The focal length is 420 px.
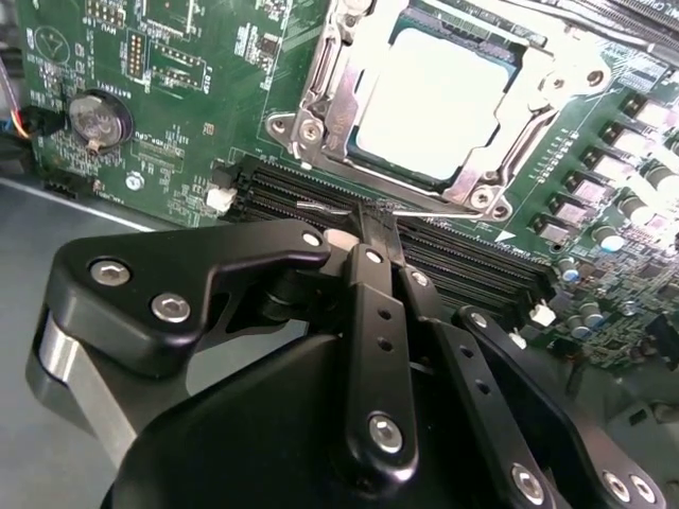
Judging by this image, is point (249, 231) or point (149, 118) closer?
point (249, 231)

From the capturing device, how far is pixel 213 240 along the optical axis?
97 mm

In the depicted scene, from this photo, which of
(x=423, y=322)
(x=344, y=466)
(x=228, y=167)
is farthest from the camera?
(x=228, y=167)

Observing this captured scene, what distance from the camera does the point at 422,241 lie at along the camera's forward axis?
0.181m

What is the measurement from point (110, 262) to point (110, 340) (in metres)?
0.016

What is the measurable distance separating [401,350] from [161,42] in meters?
0.133

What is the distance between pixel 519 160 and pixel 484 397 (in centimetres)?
10.1

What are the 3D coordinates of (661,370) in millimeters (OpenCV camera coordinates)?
(154, 57, 198)

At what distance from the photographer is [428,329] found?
103 mm

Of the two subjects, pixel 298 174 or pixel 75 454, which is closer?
pixel 75 454

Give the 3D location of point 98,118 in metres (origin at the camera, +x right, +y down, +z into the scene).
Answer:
(-0.091, -0.050, 0.157)

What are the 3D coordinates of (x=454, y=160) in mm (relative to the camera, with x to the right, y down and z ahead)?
(42, -33, 152)

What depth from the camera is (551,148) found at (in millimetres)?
153

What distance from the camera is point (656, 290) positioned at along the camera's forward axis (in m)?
0.187

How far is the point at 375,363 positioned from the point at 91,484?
0.300ft

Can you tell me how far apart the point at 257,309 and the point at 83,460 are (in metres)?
0.066

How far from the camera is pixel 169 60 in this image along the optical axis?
0.148 meters

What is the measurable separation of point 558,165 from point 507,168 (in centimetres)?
2.1

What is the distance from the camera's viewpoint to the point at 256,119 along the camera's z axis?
0.158 meters

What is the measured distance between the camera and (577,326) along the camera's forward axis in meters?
0.196

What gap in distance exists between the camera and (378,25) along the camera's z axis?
129 millimetres

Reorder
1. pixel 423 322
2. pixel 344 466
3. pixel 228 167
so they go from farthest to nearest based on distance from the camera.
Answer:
1. pixel 228 167
2. pixel 423 322
3. pixel 344 466
